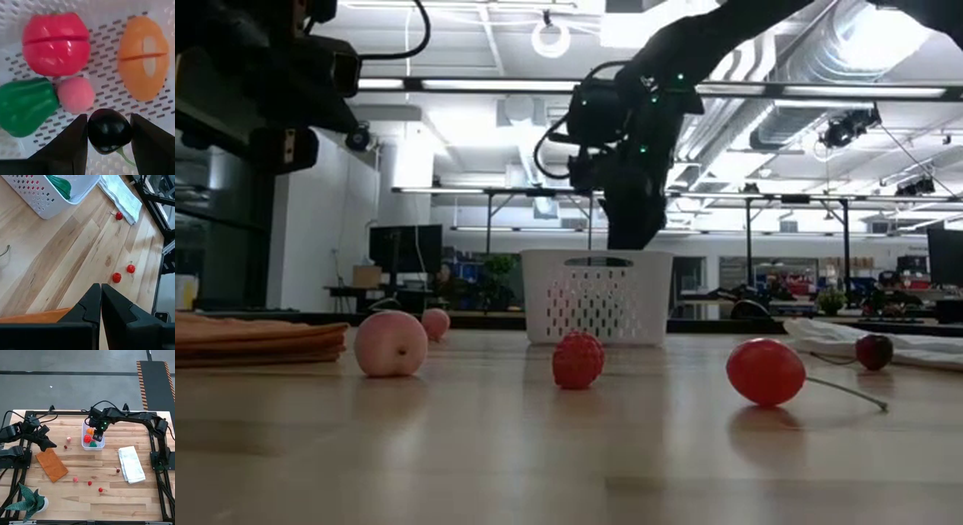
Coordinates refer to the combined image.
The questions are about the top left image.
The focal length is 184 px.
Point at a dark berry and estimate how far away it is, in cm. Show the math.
Pixel: (108, 130)
Endpoints: (96, 110), (118, 148)
Apparent span = sqrt((118 - 96)**2 + (148 - 110)**2) = 44 px
Actual span ~ 2.4 cm
Distance = focal length * actual span / apparent span = 184 * 2.4 / 44 = 10.0 cm
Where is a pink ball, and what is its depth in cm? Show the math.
Pixel: (76, 94)
Endpoints: (59, 100), (92, 89)
Apparent span = sqrt((92 - 59)**2 + (100 - 89)**2) = 35 px
Actual span ~ 3.1 cm
Distance = focal length * actual span / apparent span = 184 * 3.1 / 35 = 16.3 cm
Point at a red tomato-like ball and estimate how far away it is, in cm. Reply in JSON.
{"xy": [57, 42], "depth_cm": 12.8}
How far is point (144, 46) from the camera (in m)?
0.14
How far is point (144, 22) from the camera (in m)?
0.15
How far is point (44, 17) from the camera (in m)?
0.13
